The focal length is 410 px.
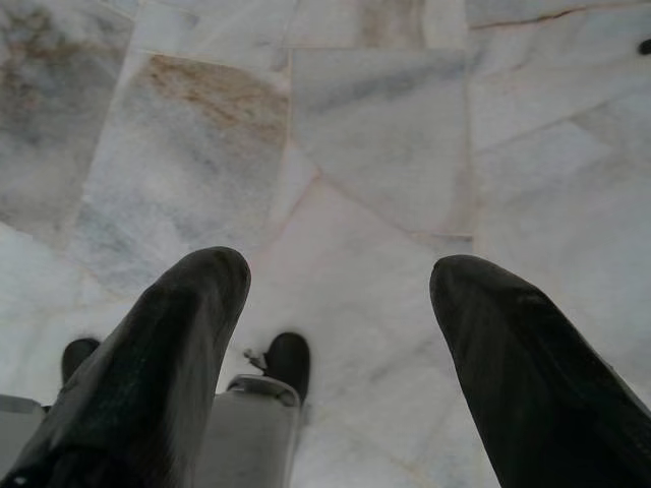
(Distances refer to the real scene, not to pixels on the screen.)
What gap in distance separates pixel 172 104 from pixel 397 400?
60.0 centimetres

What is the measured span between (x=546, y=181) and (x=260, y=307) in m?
0.507

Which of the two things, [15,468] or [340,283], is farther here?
[340,283]

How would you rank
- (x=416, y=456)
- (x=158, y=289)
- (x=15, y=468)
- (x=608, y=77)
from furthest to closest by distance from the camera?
1. (x=608, y=77)
2. (x=416, y=456)
3. (x=158, y=289)
4. (x=15, y=468)

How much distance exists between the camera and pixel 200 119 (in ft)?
2.197

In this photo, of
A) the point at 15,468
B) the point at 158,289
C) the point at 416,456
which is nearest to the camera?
the point at 15,468

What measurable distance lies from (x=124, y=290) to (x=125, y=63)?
1.255 ft

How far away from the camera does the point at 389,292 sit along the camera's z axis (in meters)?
0.637

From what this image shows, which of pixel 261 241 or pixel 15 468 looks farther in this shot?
pixel 261 241

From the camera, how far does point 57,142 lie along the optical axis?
662mm

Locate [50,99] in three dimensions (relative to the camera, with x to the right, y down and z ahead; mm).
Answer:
(-457, -239, 670)

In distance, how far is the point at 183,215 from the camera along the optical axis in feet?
2.133

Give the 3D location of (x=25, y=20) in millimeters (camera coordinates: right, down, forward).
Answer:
(-508, -378, 686)

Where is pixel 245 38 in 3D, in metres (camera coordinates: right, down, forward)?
(-0.135, -0.350, 0.688)

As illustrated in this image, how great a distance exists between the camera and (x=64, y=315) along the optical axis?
63.0 cm

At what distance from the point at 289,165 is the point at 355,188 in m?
0.114

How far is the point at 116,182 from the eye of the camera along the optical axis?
25.81 inches

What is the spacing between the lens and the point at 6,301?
63.2 cm

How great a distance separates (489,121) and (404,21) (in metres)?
0.227

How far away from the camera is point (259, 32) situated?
68.9 cm

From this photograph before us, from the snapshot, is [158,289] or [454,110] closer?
[158,289]

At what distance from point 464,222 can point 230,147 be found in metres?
0.399

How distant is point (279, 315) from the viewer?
0.632 metres
